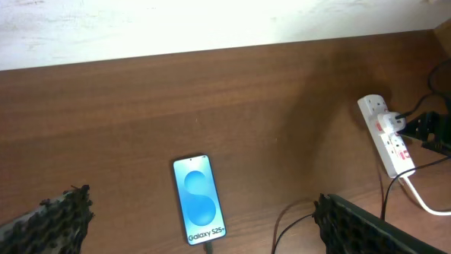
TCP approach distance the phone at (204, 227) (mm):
252
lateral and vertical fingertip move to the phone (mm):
left by 6, then down by 313
